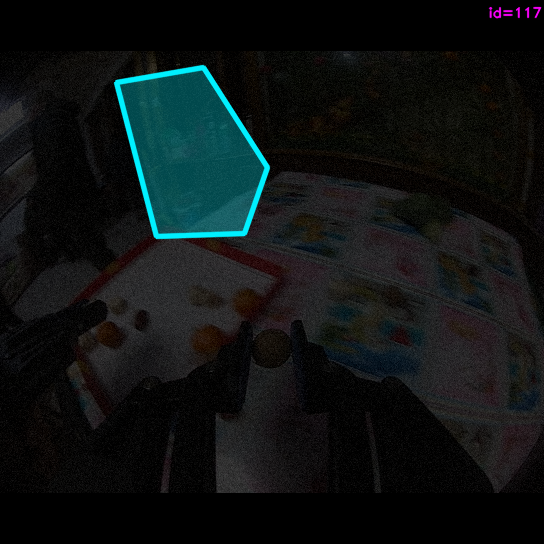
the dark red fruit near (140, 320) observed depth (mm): 216
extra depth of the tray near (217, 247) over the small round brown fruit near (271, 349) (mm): 195
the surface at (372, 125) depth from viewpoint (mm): 877
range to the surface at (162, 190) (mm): 1936
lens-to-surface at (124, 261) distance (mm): 302
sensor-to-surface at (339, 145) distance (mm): 1050
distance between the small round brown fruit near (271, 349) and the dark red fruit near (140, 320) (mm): 192
